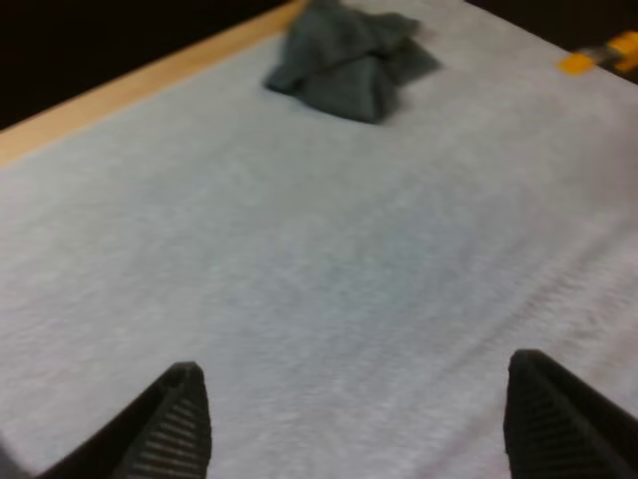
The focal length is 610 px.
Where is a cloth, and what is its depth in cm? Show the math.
Position in the image: (349, 59)
Opposite edges: (289, 31), (407, 82)
Span in the image = √((407 - 289)² + (82 - 31)²) = 129 px
Real span ≈ 14.8 cm
Depth = focal length · real span / span in the image = 610 · 14.8 / 129 = 70.0 cm
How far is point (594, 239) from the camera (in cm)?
51.5
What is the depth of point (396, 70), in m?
0.667
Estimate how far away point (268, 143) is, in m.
0.595
